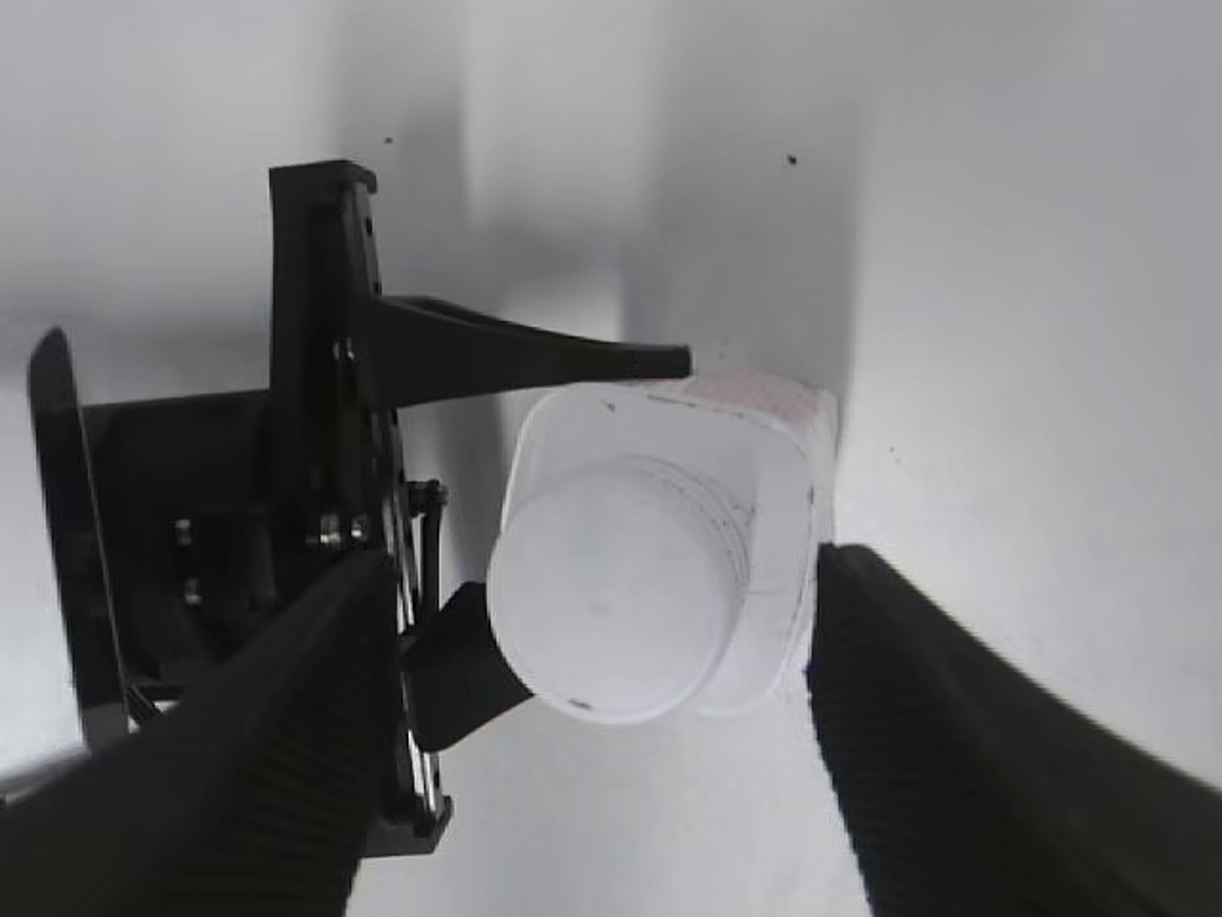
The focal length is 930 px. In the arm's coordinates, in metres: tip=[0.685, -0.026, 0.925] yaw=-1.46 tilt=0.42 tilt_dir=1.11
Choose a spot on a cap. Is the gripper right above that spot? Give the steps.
Cap: at (615, 598)
Going straight down, the gripper lands at: (651, 568)
Offset right in the image ≈ -0.005 m
Offset up in the image ≈ -0.005 m
Image right, in the arm's axes = (cos(yaw), sin(yaw)) = (cos(-1.46), sin(-1.46)) = (0.111, -0.994)
Image up, in the arm's axes = (-sin(yaw), cos(yaw)) = (0.994, 0.111)
Move = offset right · image right + offset up · image up = -0.005 · (0.111, -0.994) + (-0.005) · (0.994, 0.111) = (-0.006, 0.004) m
Target = tip + move = (0.685, -0.026) + (-0.006, 0.004) = (0.679, -0.022) m
Length of the move = √((-0.006)² + 0.004²) = 0.007 m
Lined up (within 0.02 m)? 0.007 < 0.02, so yes
